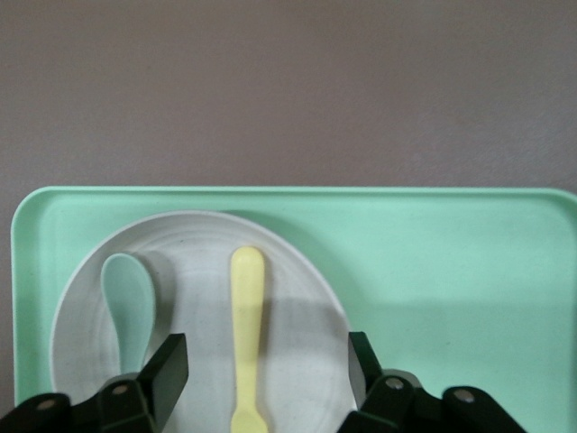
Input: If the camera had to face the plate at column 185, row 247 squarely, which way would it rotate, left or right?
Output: left
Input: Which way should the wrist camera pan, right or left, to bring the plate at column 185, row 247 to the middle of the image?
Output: left
